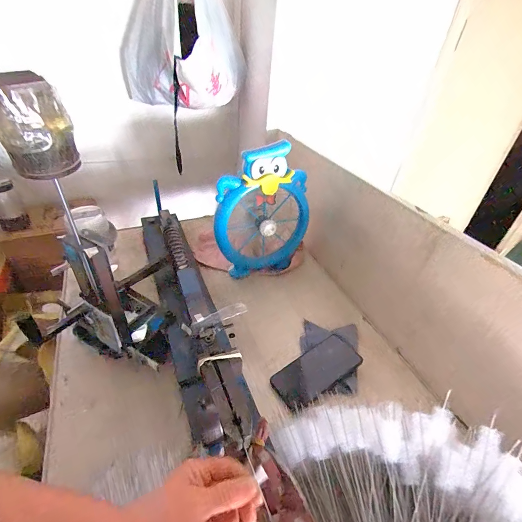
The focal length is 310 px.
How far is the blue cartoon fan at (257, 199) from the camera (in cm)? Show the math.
Opposite edges: (273, 142), (273, 271)
Actual size across the line of sight ≈ 29.8 cm
Size in pixels = 271 - 142 = 129 px
Distance = focal length · actual size / size in pixels = 310 · 29.8 / 129 = 71.6 cm
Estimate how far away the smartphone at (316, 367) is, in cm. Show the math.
Opposite edges: (280, 398), (352, 346)
Actual size across the line of sight ≈ 16.1 cm
Size in pixels = √((352 - 280)² + (398 - 346)²) = 89 px
Distance = focal length · actual size / size in pixels = 310 · 16.1 / 89 = 56.1 cm
